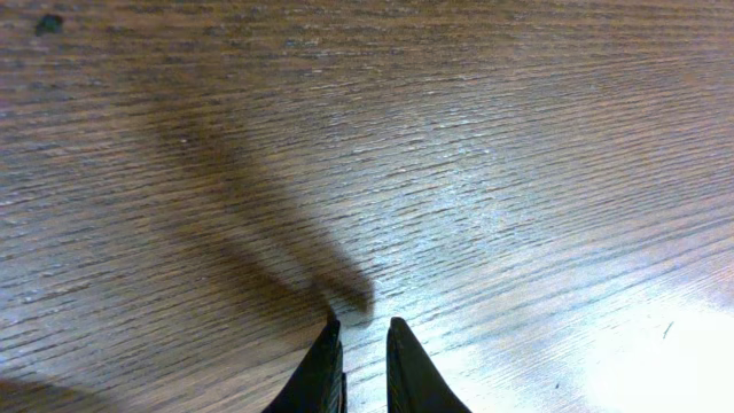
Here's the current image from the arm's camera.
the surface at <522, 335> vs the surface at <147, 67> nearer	The surface at <147, 67>
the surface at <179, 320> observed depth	7.7 centimeters
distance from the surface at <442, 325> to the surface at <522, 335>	4.4 centimeters
